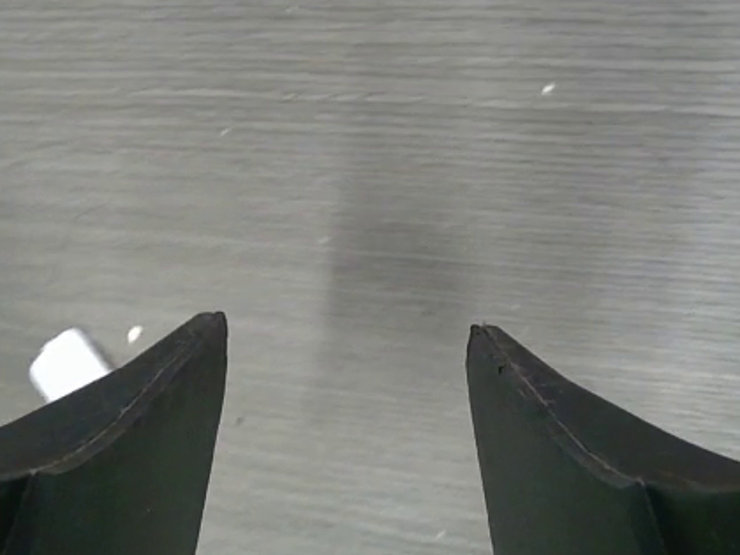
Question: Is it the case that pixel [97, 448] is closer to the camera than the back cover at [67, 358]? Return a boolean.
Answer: True

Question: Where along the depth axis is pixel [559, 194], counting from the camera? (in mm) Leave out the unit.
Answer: 228

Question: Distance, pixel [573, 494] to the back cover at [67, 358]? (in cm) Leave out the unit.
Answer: 22.9

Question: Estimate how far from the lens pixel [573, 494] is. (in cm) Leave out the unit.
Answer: 8.1

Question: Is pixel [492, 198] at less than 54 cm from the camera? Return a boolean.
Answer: True

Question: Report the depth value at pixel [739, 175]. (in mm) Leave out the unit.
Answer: 218

